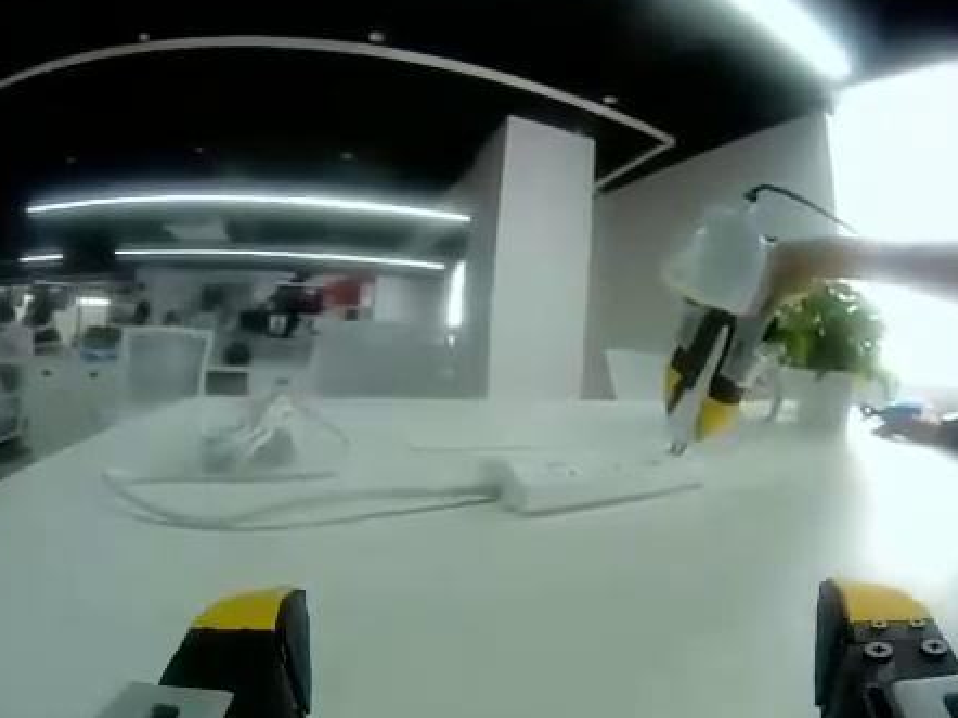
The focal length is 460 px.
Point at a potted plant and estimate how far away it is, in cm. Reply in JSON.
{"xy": [826, 332], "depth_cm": 89.3}
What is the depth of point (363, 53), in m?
2.182
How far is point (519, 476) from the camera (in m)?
0.328
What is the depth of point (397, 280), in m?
4.256
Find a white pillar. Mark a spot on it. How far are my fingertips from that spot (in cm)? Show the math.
Where the fingertips would meet: at (540, 553), depth ≈ 12.4 cm
White pillar: at (527, 183), depth ≈ 304.7 cm
Ahead = object depth − fingertip depth = 304.7 − 12.4 = 292.3 cm
Right of the fingertips ≈ -14.8 cm
Down from the fingertips ≈ -141.3 cm
Distance = √(ahead² + right² + down²) = √(292.3² + (-14.8)² + (-141.3)²) = 325.0 cm
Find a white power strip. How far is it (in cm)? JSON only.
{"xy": [538, 484], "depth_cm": 32.1}
